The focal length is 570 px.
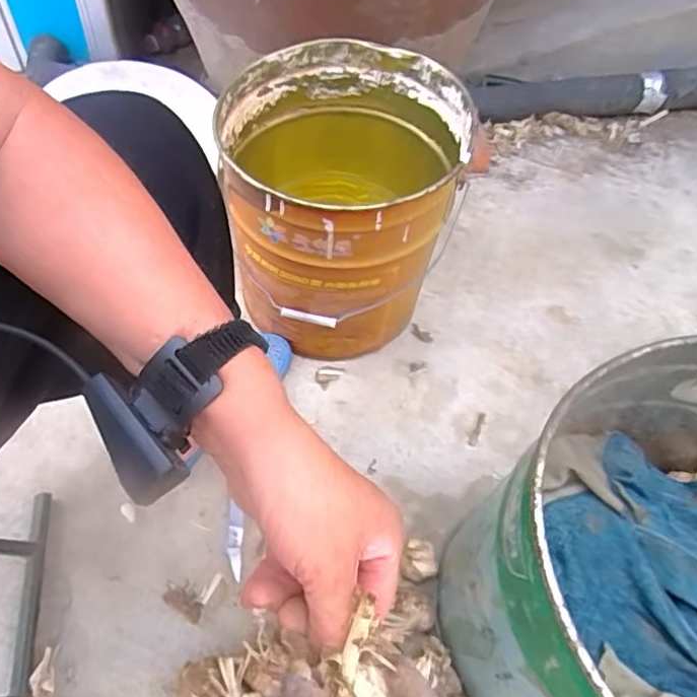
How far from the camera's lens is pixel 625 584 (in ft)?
1.74

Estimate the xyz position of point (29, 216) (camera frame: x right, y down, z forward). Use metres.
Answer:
(-0.161, -0.067, 0.261)

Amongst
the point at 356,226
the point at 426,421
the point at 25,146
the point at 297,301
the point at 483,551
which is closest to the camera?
the point at 25,146

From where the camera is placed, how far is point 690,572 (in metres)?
0.53

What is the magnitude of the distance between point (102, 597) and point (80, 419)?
9.58 inches

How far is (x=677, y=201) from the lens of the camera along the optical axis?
1082 mm

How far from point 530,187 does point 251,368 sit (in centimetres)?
94.7

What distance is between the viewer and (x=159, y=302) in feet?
0.89

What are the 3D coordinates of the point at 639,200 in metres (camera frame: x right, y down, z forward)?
(0.499, -0.267, 1.086)

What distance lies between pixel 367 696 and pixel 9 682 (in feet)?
1.81

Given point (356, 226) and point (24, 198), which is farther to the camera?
point (356, 226)

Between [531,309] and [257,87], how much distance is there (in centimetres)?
53.5

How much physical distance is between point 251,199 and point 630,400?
1.335ft

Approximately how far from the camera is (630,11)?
1158 millimetres

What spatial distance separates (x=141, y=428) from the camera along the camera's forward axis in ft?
0.94

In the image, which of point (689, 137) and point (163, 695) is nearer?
point (163, 695)

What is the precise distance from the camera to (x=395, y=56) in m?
0.73

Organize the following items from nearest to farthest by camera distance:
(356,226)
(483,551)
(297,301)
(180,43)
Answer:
(483,551), (356,226), (297,301), (180,43)

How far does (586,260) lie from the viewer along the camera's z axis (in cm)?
99.6

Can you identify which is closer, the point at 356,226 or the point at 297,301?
the point at 356,226

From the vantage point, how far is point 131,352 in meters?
0.28

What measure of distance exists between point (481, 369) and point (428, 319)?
0.356 feet

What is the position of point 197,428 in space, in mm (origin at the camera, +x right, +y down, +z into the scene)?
(-78, 40, 285)
